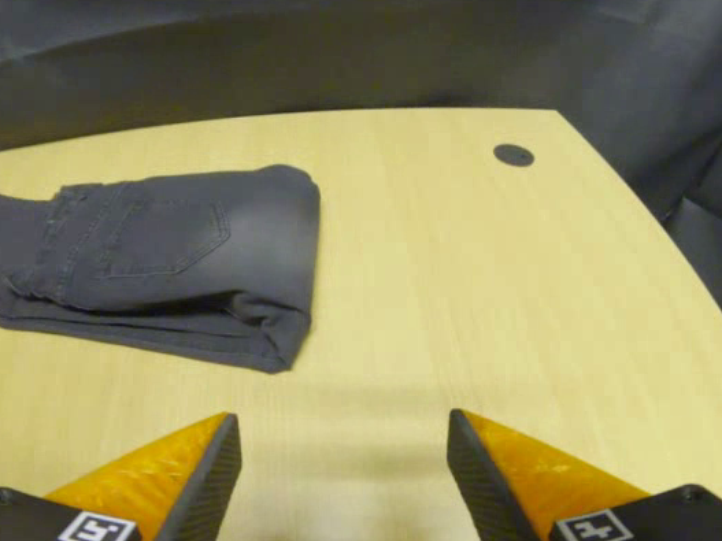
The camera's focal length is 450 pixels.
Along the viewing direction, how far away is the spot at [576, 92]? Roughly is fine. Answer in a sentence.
The spot at [576, 92] lies at roughly 63 cm from the camera.
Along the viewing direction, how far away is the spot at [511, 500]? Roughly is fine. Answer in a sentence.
The spot at [511, 500] lies at roughly 9 cm from the camera.
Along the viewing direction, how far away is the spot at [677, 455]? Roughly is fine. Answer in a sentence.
The spot at [677, 455] lies at roughly 26 cm from the camera.
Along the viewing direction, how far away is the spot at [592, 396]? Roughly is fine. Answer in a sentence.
The spot at [592, 396] lies at roughly 31 cm from the camera.
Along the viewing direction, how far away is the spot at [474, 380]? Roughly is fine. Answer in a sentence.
The spot at [474, 380] lies at roughly 33 cm from the camera.
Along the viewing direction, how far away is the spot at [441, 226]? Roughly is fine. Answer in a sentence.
The spot at [441, 226] lies at roughly 45 cm from the camera.
